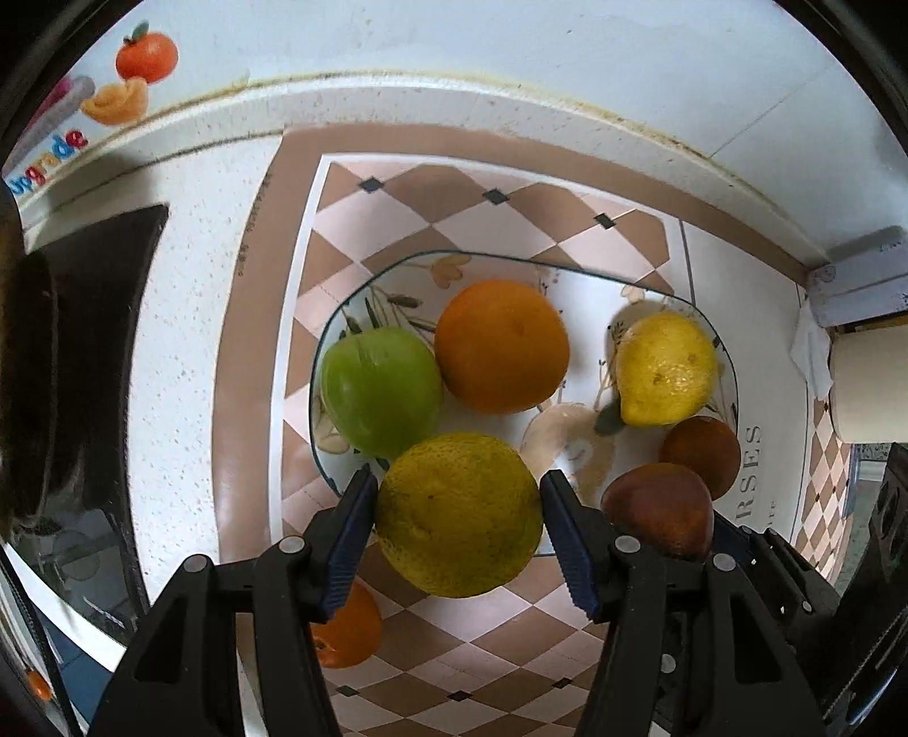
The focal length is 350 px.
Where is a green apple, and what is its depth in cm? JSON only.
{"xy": [381, 392], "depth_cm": 13.2}
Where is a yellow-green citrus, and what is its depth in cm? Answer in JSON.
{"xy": [458, 512], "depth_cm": 9.5}
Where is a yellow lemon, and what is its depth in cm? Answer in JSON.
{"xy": [663, 368], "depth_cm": 15.2}
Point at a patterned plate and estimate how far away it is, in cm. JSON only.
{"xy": [578, 284], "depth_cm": 18.5}
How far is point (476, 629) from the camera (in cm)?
18.8
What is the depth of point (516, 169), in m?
0.212
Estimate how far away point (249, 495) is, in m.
0.177
